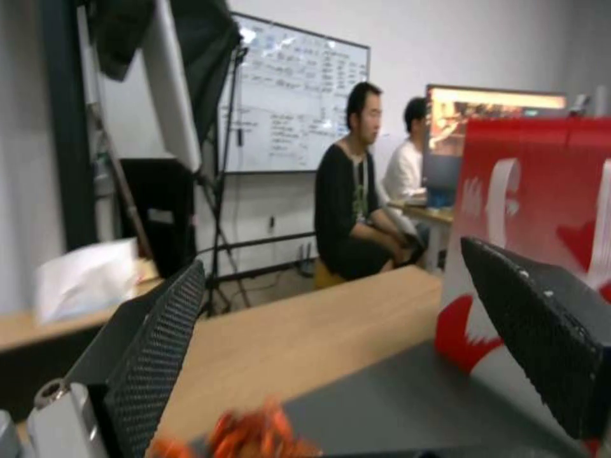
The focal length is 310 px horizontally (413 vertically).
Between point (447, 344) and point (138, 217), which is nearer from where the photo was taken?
point (447, 344)

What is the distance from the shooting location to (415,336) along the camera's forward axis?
572 mm

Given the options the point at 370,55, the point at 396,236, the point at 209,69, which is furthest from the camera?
the point at 370,55

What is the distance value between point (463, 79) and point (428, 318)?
4.155 meters

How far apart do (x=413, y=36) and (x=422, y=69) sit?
307mm

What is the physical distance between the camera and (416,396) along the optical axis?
0.438 m

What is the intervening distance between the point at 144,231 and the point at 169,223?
0.183 m

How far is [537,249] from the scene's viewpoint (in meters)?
0.372

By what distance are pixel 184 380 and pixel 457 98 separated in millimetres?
1472

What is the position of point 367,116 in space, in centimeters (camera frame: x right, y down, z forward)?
(36.7, -51.0, 181.7)

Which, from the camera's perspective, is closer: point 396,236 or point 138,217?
point 396,236

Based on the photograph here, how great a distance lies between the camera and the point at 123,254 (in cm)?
46.5

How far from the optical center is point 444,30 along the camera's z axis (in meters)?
3.689

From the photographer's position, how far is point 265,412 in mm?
370

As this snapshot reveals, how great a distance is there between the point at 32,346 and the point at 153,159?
2.166m

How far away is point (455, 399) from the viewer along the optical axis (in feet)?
1.426

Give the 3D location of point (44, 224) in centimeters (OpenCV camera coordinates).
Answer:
(-54.1, -1.3, 63.6)

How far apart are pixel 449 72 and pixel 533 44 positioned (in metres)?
2.094

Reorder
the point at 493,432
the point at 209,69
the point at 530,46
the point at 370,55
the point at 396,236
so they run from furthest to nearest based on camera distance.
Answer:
the point at 530,46 > the point at 370,55 > the point at 396,236 > the point at 209,69 > the point at 493,432

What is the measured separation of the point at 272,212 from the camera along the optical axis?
117.12 inches

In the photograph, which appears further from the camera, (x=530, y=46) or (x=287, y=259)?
(x=530, y=46)

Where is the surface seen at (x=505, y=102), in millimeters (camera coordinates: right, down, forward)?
(929, -453, 1425)

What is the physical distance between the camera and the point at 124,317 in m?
0.084
